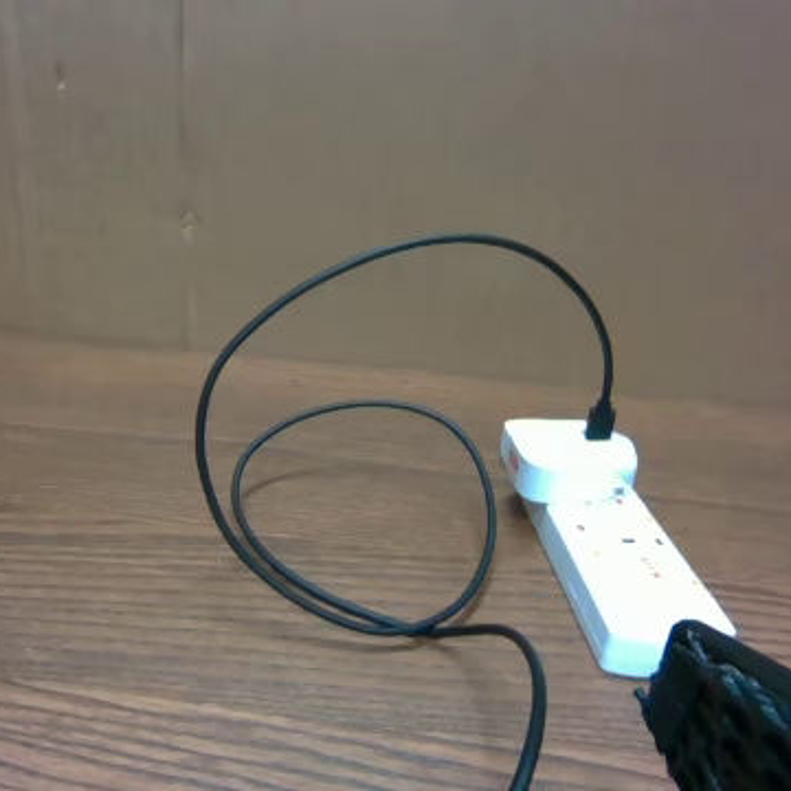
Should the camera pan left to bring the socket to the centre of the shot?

no

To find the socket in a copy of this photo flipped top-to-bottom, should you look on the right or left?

right

